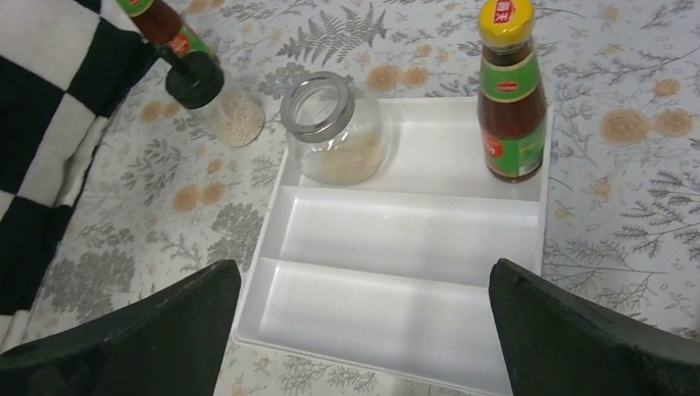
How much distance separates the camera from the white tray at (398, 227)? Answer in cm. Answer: 44.4 cm
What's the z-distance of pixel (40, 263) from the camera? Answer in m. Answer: 0.597 m
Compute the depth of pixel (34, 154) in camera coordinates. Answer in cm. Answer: 57.3 cm
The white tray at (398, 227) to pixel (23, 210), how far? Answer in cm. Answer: 48.2 cm
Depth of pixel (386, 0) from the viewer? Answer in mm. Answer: 581 mm
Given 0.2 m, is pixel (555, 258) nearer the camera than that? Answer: no
